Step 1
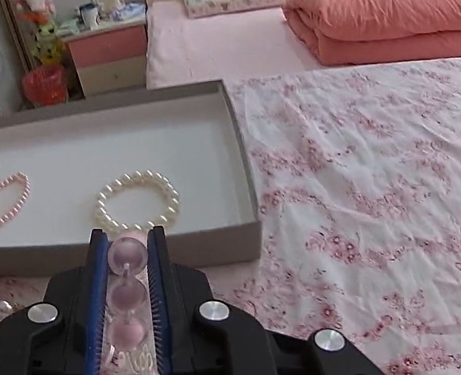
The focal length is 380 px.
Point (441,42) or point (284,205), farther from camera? Point (441,42)
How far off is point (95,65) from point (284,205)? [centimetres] Roughly 188.8 centimetres
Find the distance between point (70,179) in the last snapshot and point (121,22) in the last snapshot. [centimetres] Roughly 173.5 centimetres
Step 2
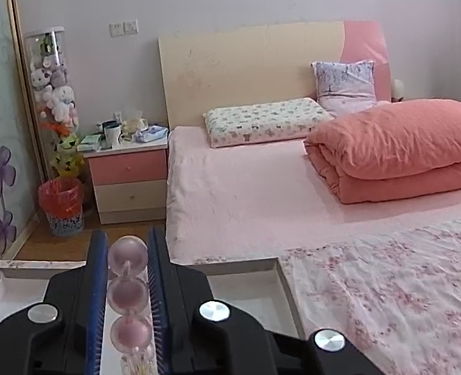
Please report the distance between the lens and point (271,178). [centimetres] Roughly 146.9 centimetres
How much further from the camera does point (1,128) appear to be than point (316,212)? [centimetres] Roughly 52.9 centimetres
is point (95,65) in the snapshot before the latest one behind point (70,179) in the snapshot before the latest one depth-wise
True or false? True
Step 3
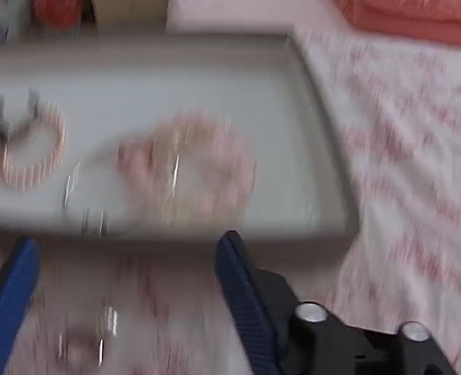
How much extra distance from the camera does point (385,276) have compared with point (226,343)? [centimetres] Roughly 2.6 centimetres
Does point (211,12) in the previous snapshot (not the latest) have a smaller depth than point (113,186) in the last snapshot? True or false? False
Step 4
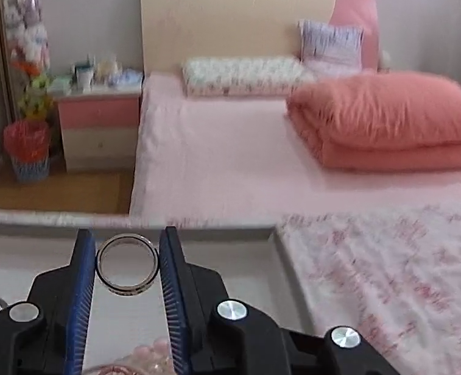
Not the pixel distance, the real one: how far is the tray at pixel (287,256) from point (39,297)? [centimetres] Roughly 22.3 centimetres
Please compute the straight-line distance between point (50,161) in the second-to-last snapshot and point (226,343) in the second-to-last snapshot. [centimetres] Roughly 16.2 centimetres
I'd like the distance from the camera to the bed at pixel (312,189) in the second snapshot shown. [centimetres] Roughly 135.2 centimetres
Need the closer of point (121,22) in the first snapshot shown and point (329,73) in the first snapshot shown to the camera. Point (329,73) in the first snapshot shown
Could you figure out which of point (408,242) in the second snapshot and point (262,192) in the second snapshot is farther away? Point (262,192) in the second snapshot
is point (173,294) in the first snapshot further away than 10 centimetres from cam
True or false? False
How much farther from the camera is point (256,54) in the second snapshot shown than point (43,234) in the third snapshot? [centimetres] 196.1 centimetres
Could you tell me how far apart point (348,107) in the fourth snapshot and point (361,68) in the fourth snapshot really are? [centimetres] Roughly 122.0 centimetres
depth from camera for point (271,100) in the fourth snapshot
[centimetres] Roughly 170.9 centimetres
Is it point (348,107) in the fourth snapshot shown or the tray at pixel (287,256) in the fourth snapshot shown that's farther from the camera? Point (348,107) in the fourth snapshot shown
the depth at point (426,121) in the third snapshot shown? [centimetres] Roughly 28.2 centimetres
